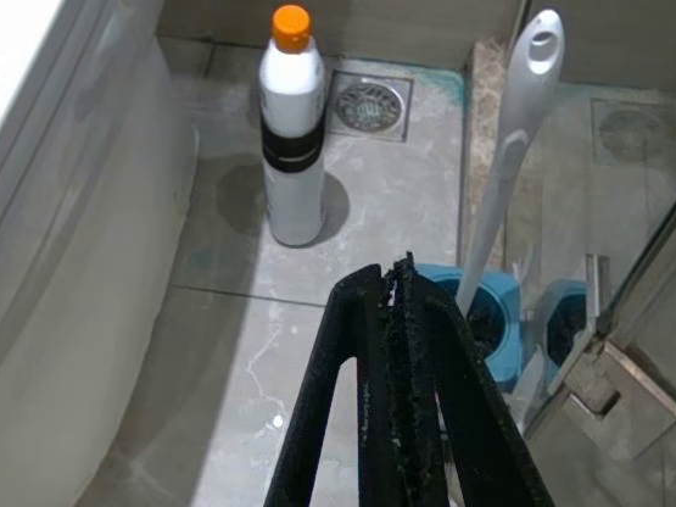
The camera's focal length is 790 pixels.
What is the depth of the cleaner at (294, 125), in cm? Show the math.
True size ≈ 5.5 cm
Opposite edges: (261, 125), (324, 125)
Size in pixels = 324 - 261 = 63 px
Distance from the camera = focal length * true size / size in pixels = 790 * 5.5 / 63 = 69.0 cm
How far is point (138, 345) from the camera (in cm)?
77.5
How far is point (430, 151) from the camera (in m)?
0.890
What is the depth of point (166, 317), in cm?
78.1
